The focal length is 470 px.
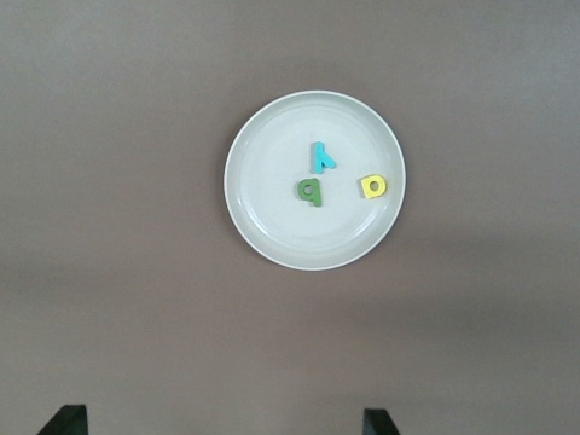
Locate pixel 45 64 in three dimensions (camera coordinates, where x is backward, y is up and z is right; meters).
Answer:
(-0.507, 0.168, -0.270)

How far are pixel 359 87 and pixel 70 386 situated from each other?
20.81 inches

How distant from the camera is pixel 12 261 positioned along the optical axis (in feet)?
1.830

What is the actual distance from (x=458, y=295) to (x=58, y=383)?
53.4 centimetres

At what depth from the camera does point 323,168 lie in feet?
1.755

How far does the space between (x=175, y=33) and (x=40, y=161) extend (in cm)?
21.5

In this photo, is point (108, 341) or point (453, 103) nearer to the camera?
point (453, 103)

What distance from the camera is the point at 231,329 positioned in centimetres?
58.4

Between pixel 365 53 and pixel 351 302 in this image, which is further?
pixel 351 302

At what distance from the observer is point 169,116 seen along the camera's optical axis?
1.717 ft

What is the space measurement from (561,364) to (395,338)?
0.705 ft

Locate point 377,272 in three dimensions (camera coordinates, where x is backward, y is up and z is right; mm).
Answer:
(-570, -67, 105)

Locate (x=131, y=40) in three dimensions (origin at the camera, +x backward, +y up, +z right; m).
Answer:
(-0.504, 0.190, -0.171)

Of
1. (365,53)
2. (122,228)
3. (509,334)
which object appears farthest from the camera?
(509,334)

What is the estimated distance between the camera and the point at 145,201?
0.545 metres

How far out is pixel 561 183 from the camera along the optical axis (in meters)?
0.550

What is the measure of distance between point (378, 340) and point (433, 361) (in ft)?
0.254

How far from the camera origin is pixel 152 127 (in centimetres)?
52.6

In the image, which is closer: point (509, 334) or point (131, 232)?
point (131, 232)

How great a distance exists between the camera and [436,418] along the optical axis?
24.33 inches

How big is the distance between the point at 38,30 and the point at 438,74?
43.4 cm

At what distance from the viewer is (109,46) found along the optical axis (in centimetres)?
50.6

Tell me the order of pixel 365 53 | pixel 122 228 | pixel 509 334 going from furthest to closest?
pixel 509 334, pixel 122 228, pixel 365 53
